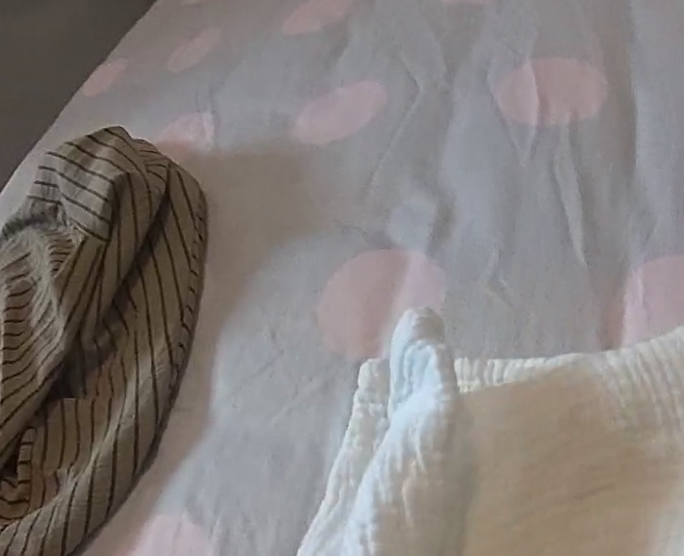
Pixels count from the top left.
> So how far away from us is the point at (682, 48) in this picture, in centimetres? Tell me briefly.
The depth of the point at (682, 48) is 42.1 cm.
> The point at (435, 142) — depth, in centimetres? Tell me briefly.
Measured from the camera, the point at (435, 142) is 45.0 cm away.
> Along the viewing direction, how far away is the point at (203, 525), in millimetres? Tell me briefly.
The point at (203, 525) has a depth from the camera of 326 mm.
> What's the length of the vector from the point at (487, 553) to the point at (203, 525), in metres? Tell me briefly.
The distance from the point at (487, 553) to the point at (203, 525) is 0.153 m.
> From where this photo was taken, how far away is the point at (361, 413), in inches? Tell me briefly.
The point at (361, 413) is at a depth of 12.7 in.
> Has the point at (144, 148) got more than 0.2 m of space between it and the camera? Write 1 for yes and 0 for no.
1
